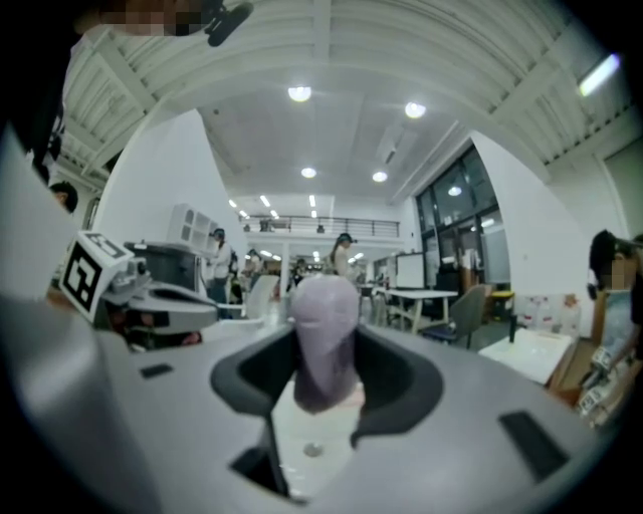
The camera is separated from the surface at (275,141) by 4.64 m.
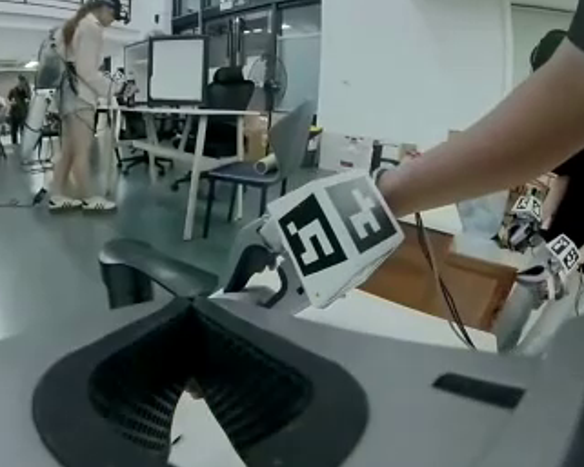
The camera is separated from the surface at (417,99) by 3.22 m.
